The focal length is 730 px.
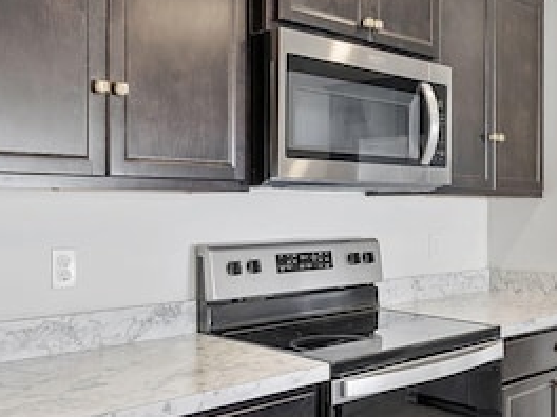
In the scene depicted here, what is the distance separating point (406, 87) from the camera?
2.36 metres

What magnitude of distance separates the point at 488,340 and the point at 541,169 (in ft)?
3.85

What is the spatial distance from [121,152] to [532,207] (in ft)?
6.78

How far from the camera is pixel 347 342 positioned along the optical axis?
7.13 feet

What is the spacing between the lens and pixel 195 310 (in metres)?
2.36

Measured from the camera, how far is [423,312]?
274 centimetres

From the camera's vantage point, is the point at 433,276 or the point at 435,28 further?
the point at 433,276

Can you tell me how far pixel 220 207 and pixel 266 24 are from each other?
661 mm

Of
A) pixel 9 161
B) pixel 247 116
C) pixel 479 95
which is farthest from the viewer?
pixel 479 95

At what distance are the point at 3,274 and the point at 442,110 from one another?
1.44m

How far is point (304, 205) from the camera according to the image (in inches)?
105

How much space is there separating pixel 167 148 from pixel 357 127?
24.2 inches

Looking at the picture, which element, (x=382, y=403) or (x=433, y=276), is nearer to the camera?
(x=382, y=403)

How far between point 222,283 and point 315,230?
0.48 metres

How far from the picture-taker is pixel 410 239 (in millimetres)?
3064

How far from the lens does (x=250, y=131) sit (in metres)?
2.09

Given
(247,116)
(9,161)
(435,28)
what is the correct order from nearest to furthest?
1. (9,161)
2. (247,116)
3. (435,28)

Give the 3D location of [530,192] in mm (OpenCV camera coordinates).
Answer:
(1125, -71, 3111)

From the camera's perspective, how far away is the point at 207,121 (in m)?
2.01

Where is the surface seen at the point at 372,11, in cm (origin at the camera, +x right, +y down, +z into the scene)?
(30, -62, 226)

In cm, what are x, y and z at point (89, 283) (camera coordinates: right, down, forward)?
(-52, 21, 217)

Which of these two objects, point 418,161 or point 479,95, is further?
point 479,95

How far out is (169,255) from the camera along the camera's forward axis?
2321mm
